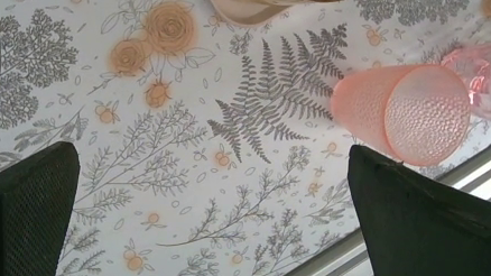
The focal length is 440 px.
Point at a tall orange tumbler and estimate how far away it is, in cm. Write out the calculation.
Position in the image: (409, 110)
Edges: (333, 115), (470, 115)
Apparent span = 470 - 333 = 137 px
Actual span: about 10.8 cm
Depth = focal length * actual span / apparent span = 440 * 10.8 / 137 = 34.7 cm
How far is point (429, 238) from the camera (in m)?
0.092
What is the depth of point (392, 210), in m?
0.111
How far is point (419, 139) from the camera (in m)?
0.332
